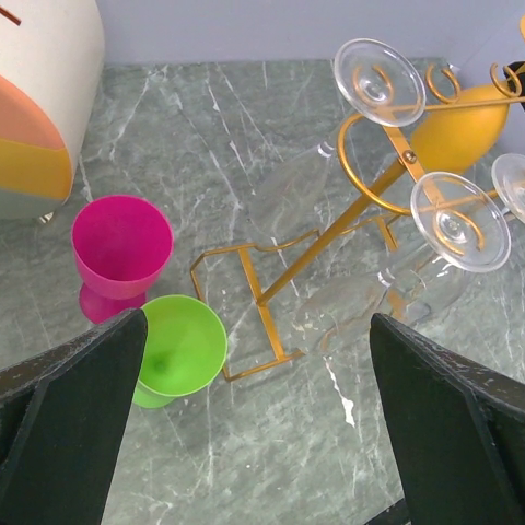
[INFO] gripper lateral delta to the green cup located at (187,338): left 7.4 cm
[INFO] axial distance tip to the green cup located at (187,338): 13.2 cm
